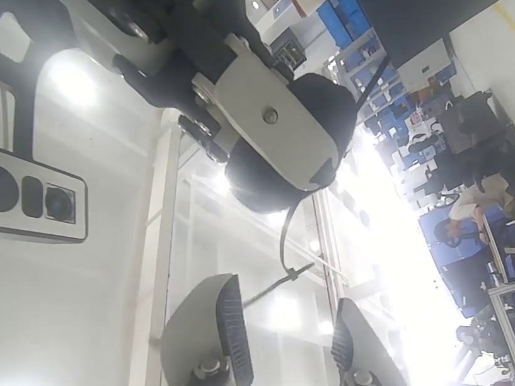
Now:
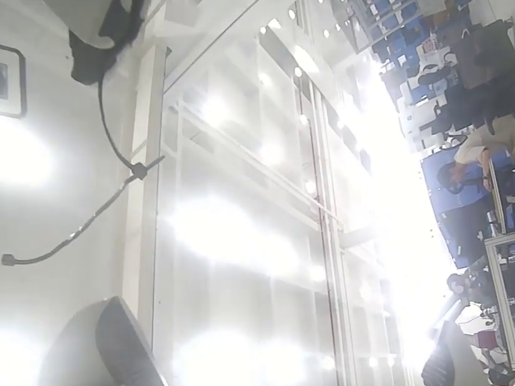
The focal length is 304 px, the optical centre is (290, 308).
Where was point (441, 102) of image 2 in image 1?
[431, 167]
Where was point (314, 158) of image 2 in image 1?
[316, 220]
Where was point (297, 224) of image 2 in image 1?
[303, 281]
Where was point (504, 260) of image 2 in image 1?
[511, 308]
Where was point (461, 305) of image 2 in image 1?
[473, 356]
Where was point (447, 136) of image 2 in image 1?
[441, 196]
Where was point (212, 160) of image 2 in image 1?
[221, 225]
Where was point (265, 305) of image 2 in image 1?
[274, 362]
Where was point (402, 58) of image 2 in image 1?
[392, 130]
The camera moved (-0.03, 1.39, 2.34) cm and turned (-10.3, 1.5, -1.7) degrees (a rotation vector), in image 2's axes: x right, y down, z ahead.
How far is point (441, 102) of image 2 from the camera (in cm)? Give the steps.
Same point in image 1: (431, 167)
Lens distortion: too large to triangulate
Depth by eye ~ 354.7 cm
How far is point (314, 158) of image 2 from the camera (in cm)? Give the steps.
Same point in image 1: (316, 220)
Lens distortion: small
With the camera's turn undone = (316, 220) rotated by (10.3, -1.5, 1.7) degrees = (313, 158)
Parallax in x = 313 - 314 = -1 px, too small to triangulate
Depth by eye ~ 606.9 cm
